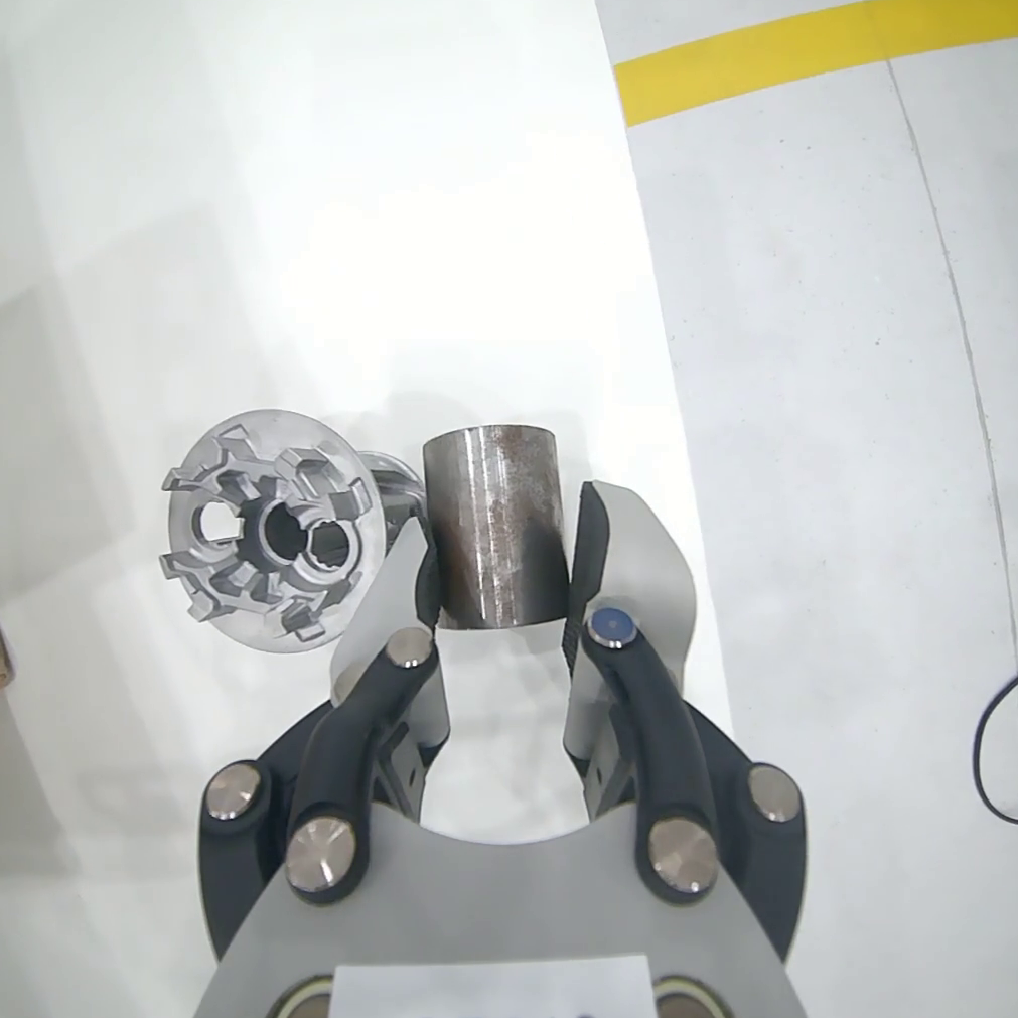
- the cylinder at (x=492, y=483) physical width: 1in
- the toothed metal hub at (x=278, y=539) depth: 5in
